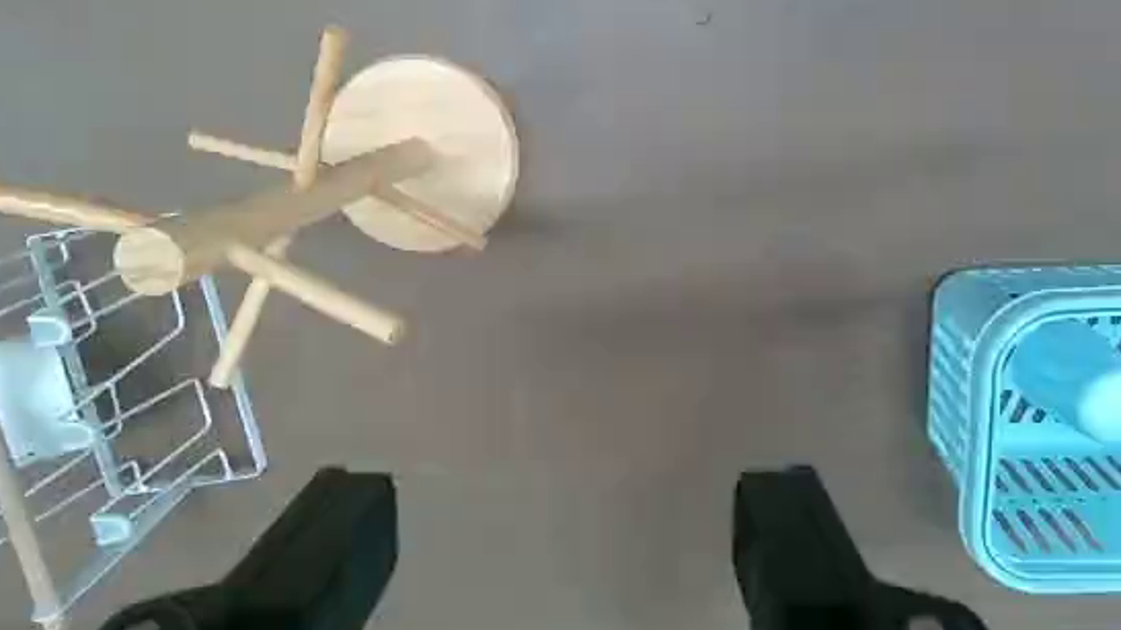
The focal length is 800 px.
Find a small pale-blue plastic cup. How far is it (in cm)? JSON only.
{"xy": [1091, 382], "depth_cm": 55.3}
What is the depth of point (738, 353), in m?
0.64
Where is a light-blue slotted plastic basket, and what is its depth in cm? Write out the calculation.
Pixel: (1002, 536)
Edges: (1099, 265), (1099, 594)
Size in the image = 594 - 265 = 329 px
Real size ≈ 23.2 cm
Distance from the camera = focal length × real size / size in the image = 800 × 23.2 / 329 = 56.4 cm
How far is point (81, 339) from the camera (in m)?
0.64
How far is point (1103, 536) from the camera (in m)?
0.54
